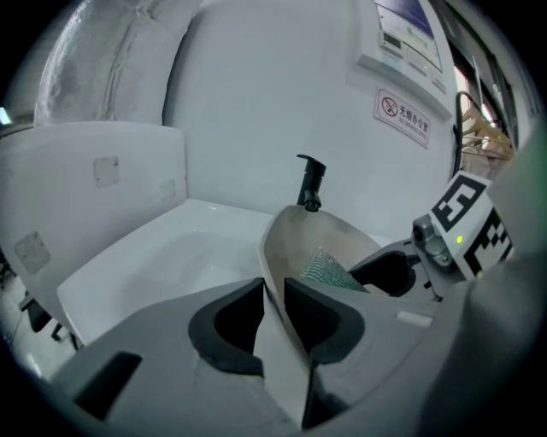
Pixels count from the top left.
Question: distance camera the scrubber at column 329, row 270
[A] 0.243 meters
[B] 0.144 meters
Answer: B

Question: what is distance between the surface at column 176, row 179 and the scrubber at column 329, row 270
[A] 0.472 meters
[B] 0.316 meters
Answer: A

Question: What's the z-distance of the surface at column 155, row 242 from the camera?
[A] 0.433 meters
[B] 0.220 meters
[C] 1.672 meters
[D] 0.851 meters
Answer: B

